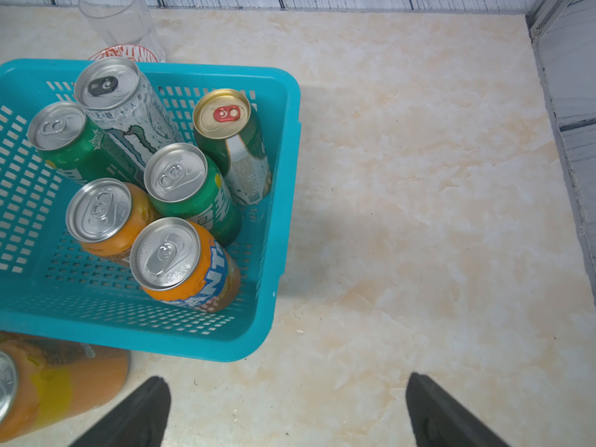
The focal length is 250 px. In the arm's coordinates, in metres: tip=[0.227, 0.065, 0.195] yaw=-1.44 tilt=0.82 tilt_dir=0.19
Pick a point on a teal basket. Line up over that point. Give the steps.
Teal basket: at (18, 279)
Where the gripper would land: (301, 349)
Error right in the picture: about -0.327 m
Error up in the picture: about 0.069 m
Picture right, in the arm's axes = (cos(yaw), sin(yaw)) = (cos(-1.44), sin(-1.44)) = (0.130, -0.991)
Picture up, in the arm's axes = (-sin(yaw), cos(yaw)) = (0.991, 0.130)
Move = error right * picture right + error up * picture up = -0.327 * (0.130, -0.991) + 0.069 * (0.991, 0.130) = (0.026, 0.333) m
Target = tip + move = (0.227, 0.065) + (0.026, 0.333) = (0.253, 0.398) m
Distance to move = sqrt(0.026^2 + 0.333^2) = 0.334 m
Lined up to begin with (within 0.02 m)? 0.334 >= 0.02, so no
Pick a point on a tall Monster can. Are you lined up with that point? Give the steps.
Tall Monster can: at (117, 98)
Where the gripper would land: (301, 349)
Error right in the picture: about -0.138 m
Error up in the picture: about 0.177 m
Picture right, in the arm's axes = (cos(yaw), sin(yaw)) = (cos(-1.44), sin(-1.44)) = (0.130, -0.991)
Picture up, in the arm's axes = (-sin(yaw), cos(yaw)) = (0.991, 0.130)
Move = error right * picture right + error up * picture up = -0.138 * (0.130, -0.991) + 0.177 * (0.991, 0.130) = (0.157, 0.160) m
Target = tip + move = (0.227, 0.065) + (0.157, 0.160) = (0.384, 0.225) m
Distance to move = sqrt(0.157^2 + 0.160^2) = 0.224 m
Lined up (within 0.02 m)? 0.224 >= 0.02, so no
